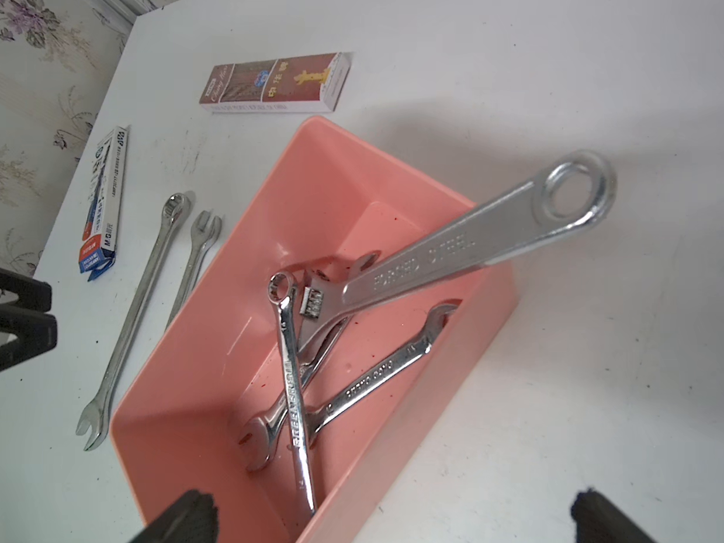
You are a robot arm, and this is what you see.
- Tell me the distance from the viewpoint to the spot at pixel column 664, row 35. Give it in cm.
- roughly 24.0 centimetres
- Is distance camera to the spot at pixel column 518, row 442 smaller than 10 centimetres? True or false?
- false
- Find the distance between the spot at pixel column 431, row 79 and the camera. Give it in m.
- roughly 0.323 metres
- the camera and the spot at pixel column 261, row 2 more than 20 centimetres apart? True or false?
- true
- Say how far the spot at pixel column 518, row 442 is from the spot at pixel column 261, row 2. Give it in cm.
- roughly 53.1 centimetres
